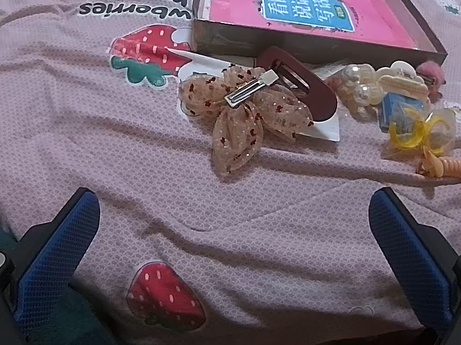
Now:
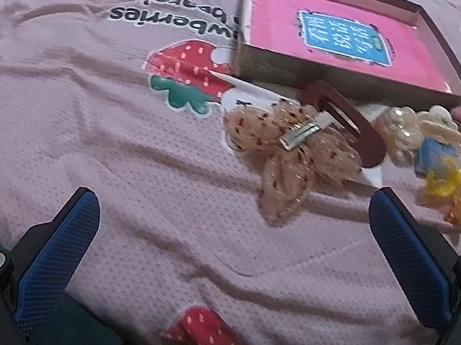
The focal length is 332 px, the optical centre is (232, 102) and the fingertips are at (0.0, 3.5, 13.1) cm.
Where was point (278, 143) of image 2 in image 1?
[224, 102]
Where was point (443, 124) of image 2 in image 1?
[406, 77]
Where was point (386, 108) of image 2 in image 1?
[343, 66]
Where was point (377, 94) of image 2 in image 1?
[336, 56]
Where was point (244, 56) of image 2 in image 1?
[200, 32]
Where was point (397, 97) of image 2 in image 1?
[358, 58]
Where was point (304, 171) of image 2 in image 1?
[250, 126]
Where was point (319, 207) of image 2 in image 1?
[272, 162]
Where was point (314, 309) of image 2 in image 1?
[270, 264]
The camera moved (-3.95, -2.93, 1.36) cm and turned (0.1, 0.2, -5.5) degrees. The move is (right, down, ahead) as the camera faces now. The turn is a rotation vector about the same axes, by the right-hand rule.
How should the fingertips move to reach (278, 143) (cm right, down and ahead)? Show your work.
In image 1: (224, 102)
Lens distortion: small
Without the rotation = (224, 102) rotated by (-0.1, -0.2, 5.5) degrees = (223, 102)
Disparity in x = 223 - 278 = -55 px
Pixels from centre = 223 - 232 = -9 px
Depth = (focal length * move right - pixels from centre * move ahead) / disparity = (332 * (-3.95) - (-9) * 1.36) / (-55) = (-1311.4 - (-12.24)) / (-55) = -1299.16 / (-55) = 23.6 cm
Right of the camera = (x - centre x) * depth / focal length = (278 - 232) * 23.6 / 332 = 3.3 cm
Down from the camera = (y - centre y) * depth / focal length = (143 - 102) * 23.6 / 332 = 2.9 cm
From the fingertips = (right, down, depth) - fingertips = (3.3, 2.9, 23.6) - (0.0, 3.5, 13.1) = (3.3, -0.6, 10.5) cm
Between the fingers? no
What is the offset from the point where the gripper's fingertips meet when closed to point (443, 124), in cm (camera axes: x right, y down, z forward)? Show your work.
In image 1: (406, 77)
Lens distortion: too large to triangulate
Depth by eye ~ 28.4 cm
Right of the camera ~ 21.2 cm
Down from the camera ~ 2.2 cm
From the fingertips = (right, down, depth) - fingertips = (21.2, 2.2, 28.4) - (0.0, 3.5, 13.1) = (21.2, -1.3, 15.3) cm
Between the fingers? no
